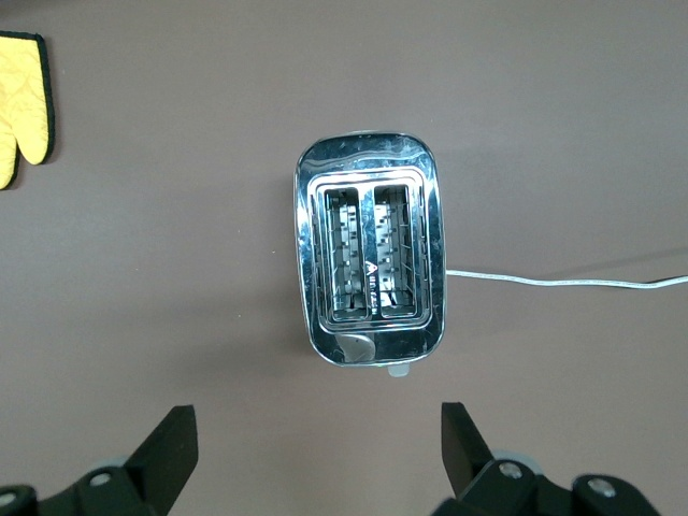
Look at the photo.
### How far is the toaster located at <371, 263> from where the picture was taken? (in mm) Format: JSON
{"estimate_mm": 442}

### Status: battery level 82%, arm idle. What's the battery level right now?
The battery level is 82%.

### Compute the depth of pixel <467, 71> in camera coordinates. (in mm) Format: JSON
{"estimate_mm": 590}

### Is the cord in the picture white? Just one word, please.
Yes

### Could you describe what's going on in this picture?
A shiny metal toaster with two empty slots sits on a plain grey-brown surface, with a white cord running off to the right. Part of a yellow mitt with dark trim shows at the upper left. Two black gripper fingers reach in from the bottom edge.

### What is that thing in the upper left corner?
It looks like part of a yellow oven mitt with dark trim.

